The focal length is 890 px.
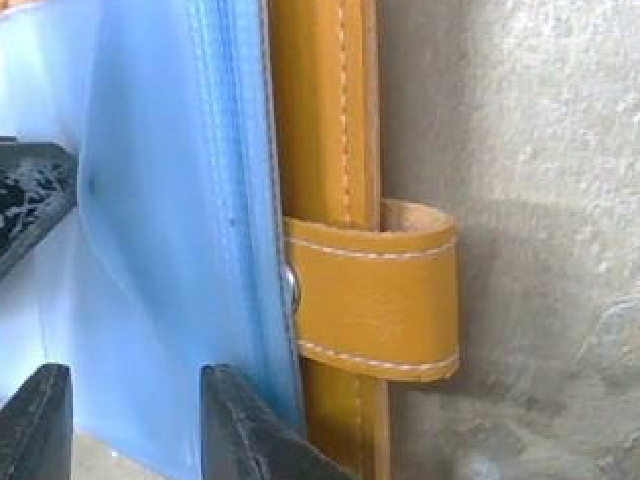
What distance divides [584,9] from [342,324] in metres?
0.053

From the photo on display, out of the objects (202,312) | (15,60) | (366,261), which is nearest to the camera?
(366,261)

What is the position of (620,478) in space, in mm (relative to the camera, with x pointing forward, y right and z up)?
(137, 43, -35)

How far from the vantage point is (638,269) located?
0.429 feet

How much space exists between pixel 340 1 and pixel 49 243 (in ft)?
0.303

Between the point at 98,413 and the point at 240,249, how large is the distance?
7.2 cm

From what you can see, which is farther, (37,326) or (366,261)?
(37,326)

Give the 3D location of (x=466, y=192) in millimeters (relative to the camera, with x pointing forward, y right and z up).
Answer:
(143, 21, 7)

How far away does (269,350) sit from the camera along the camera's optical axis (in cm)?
13.7

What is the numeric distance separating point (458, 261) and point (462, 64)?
0.030 m

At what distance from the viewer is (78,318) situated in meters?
0.181

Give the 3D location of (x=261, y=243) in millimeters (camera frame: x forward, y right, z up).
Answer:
(133, -9, -1)

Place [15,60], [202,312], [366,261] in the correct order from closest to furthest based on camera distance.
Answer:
[366,261], [202,312], [15,60]

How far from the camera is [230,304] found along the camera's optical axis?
140 millimetres

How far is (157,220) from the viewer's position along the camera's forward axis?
5.91 inches

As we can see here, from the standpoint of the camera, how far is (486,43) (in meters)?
0.137

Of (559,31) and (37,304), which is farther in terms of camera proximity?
(37,304)

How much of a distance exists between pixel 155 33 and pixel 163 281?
4.3 cm

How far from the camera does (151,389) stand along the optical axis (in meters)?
0.168

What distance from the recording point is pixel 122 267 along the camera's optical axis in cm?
16.3

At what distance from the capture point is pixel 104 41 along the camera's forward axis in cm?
15.1

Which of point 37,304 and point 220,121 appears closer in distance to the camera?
point 220,121

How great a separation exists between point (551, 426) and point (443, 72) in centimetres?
5.6
